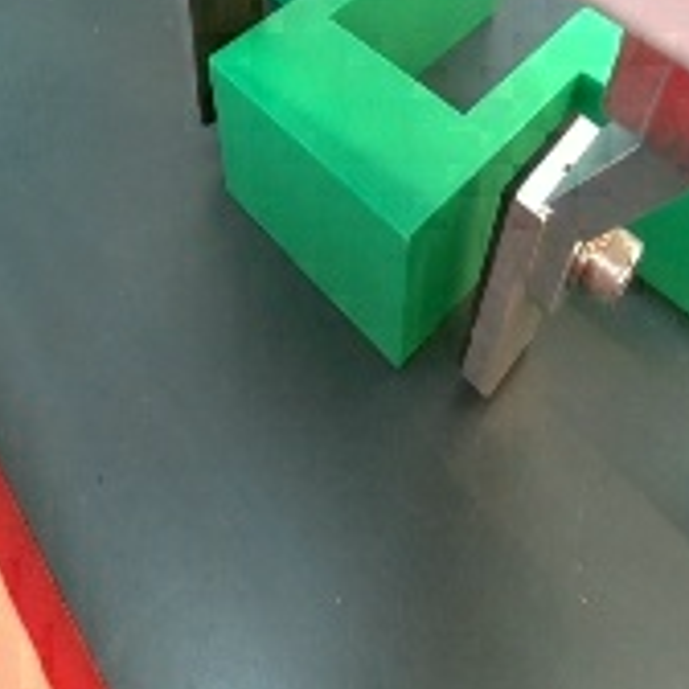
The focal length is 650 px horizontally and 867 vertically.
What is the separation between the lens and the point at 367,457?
0.129m

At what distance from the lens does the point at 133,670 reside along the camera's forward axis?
0.109 metres

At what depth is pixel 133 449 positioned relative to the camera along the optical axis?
12.9 centimetres

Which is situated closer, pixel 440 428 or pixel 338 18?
pixel 440 428

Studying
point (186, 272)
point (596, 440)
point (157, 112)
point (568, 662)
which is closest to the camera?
point (568, 662)

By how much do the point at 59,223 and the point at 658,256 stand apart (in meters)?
0.144

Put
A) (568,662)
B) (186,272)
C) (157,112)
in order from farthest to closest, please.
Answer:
(157,112)
(186,272)
(568,662)

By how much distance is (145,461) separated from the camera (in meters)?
0.128

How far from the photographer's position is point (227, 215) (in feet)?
0.531

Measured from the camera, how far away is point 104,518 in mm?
122

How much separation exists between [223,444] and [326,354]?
2.7cm

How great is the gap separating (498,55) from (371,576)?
0.425 ft

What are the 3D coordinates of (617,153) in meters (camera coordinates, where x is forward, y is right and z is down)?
(0.102, 0.042, -0.022)

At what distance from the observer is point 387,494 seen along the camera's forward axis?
0.125 m

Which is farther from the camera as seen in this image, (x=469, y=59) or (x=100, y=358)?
(x=469, y=59)

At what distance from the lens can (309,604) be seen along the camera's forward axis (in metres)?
0.115

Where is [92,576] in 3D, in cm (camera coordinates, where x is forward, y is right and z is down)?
(11.6, -4.7, 3.2)

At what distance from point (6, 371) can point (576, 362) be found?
12.5 cm

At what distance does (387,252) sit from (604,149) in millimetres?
39

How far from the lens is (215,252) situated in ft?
0.511

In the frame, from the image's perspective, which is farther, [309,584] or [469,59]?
[469,59]

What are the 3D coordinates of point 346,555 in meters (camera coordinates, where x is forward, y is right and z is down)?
(0.119, 0.000, 0.029)

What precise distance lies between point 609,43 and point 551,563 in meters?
0.086
